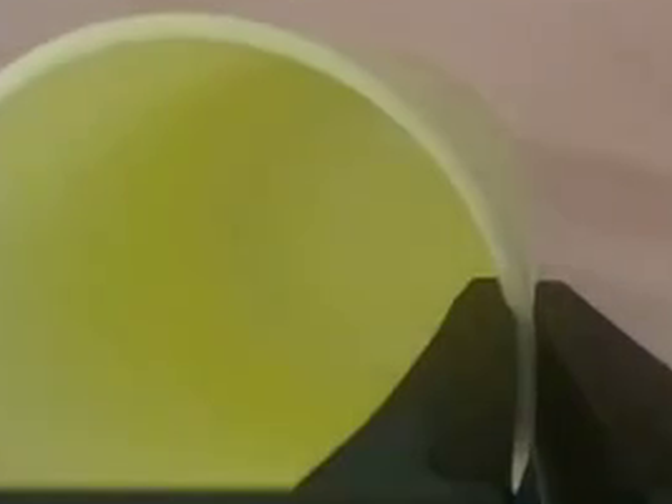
the yellow-green mug seen at (x=187, y=260) z-depth = 16 cm
point (x=46, y=137) observed depth = 12 cm
closest between point (x=59, y=250) and point (x=474, y=396) = Point (x=474, y=396)
point (x=6, y=336) camera range = 13 cm
straight-line distance point (x=46, y=137) to point (x=6, y=336) = 3 cm
camera-to-point (x=320, y=432) distance = 16 cm
point (x=167, y=432) distance from lens = 15 cm
point (x=205, y=439) depth value = 15 cm
